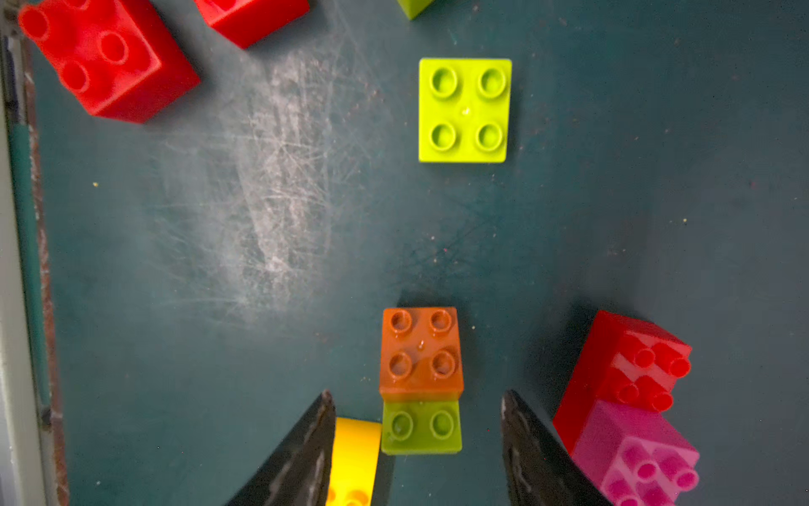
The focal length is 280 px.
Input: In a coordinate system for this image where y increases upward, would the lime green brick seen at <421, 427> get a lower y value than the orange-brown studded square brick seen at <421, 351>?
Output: Yes.
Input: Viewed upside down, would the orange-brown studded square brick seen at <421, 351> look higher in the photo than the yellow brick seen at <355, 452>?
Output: No.
